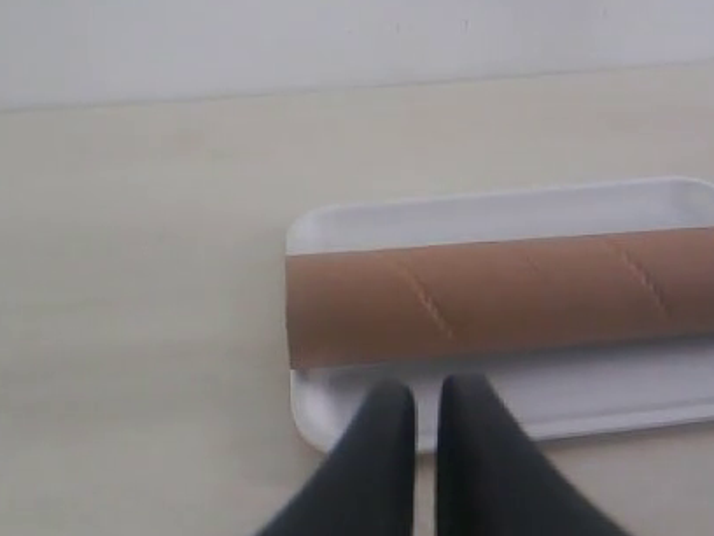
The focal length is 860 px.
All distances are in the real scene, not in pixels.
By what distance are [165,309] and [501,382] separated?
177 mm

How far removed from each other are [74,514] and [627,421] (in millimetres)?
224

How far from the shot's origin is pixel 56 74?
25.31 inches

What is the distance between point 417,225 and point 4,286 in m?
0.22

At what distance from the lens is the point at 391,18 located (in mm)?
641

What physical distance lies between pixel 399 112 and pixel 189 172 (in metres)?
0.16

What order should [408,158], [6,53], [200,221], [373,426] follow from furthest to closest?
[6,53] > [408,158] > [200,221] > [373,426]

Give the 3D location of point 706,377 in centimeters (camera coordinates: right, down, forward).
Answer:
(15.8, 5.0, 38.2)

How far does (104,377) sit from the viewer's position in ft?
1.34

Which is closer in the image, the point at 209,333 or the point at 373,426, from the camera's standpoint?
the point at 373,426

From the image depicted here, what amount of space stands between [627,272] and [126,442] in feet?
0.74

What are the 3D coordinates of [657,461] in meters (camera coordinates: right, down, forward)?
(0.122, 0.079, 0.344)

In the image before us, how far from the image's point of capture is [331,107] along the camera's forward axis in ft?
2.12

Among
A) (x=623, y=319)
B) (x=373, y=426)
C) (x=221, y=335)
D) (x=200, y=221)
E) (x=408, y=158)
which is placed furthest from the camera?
(x=408, y=158)

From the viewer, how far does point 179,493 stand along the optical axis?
1.146ft

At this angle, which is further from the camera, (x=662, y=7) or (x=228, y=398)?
(x=662, y=7)

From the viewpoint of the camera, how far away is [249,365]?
0.41 m

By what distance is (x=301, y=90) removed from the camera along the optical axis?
668 millimetres

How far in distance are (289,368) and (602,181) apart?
0.815ft

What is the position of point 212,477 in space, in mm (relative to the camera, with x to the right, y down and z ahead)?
(-57, 84, 355)

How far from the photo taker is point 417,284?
367 millimetres

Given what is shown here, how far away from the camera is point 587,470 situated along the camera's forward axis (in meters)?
0.34

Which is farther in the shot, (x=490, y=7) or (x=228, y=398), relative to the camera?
(x=490, y=7)
